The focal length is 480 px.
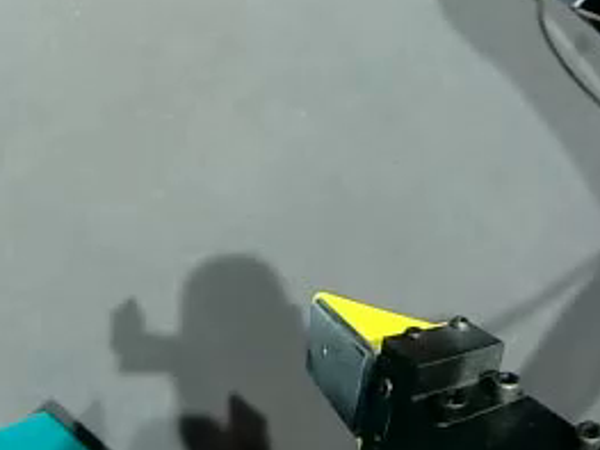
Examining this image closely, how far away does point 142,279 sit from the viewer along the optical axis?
1.073ft

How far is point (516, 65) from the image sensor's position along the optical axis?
43.3 cm

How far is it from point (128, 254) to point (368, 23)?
0.29 metres

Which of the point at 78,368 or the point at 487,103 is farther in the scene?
the point at 487,103

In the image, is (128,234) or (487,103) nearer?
(128,234)

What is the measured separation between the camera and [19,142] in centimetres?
32.8

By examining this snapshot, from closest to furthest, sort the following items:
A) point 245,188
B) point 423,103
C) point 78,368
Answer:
point 78,368 → point 245,188 → point 423,103

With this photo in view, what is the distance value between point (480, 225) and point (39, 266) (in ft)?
1.13

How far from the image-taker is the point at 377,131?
387 mm

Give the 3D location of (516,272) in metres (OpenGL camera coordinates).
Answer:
(0.187, -0.048, -0.383)

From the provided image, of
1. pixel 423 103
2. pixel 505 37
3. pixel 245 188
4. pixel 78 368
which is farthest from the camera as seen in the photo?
pixel 505 37

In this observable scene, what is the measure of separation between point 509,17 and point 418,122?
7.29 inches

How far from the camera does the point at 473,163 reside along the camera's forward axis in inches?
15.65

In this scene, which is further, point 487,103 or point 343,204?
point 487,103

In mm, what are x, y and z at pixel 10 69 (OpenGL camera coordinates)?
(-242, 128, -338)

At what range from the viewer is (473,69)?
420mm

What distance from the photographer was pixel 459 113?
406 mm

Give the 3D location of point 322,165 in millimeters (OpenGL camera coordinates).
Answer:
(18, 45, -371)

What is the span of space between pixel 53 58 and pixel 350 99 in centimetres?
25.3

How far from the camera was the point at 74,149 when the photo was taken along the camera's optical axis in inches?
13.24

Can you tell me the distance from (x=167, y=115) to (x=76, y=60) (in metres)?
0.10

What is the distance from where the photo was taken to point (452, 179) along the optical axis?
390 mm

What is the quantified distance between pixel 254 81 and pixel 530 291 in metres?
0.30
